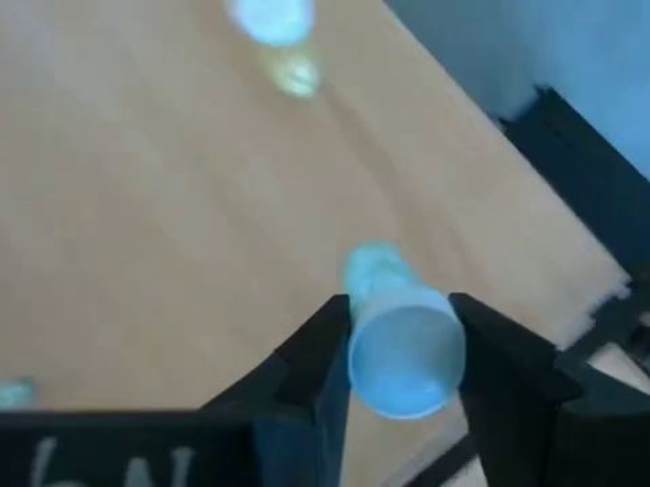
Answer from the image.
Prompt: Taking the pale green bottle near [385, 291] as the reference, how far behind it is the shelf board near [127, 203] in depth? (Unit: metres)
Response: 0.127 m

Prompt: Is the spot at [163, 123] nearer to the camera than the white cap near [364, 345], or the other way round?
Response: the white cap near [364, 345]

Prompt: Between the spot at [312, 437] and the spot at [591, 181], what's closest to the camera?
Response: the spot at [312, 437]

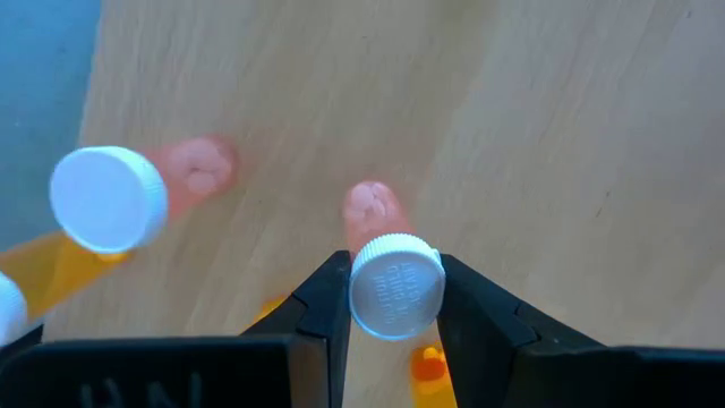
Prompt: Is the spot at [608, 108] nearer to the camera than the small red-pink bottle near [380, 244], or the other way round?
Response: the small red-pink bottle near [380, 244]

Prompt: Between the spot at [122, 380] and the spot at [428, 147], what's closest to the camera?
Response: the spot at [122, 380]

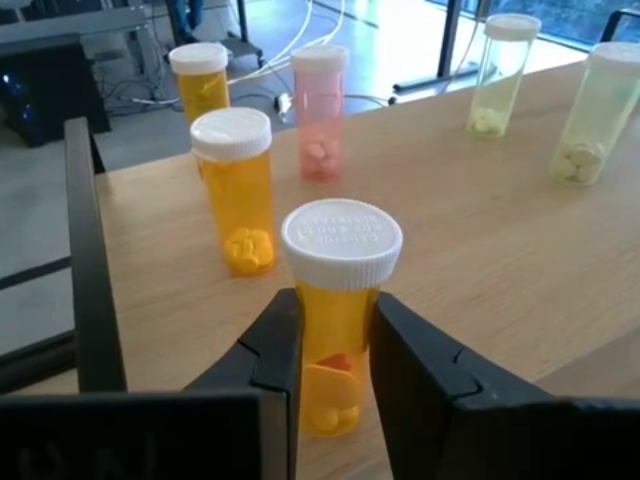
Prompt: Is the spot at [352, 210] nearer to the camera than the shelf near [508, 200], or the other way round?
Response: the spot at [352, 210]

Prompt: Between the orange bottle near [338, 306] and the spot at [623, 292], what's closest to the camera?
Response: the orange bottle near [338, 306]

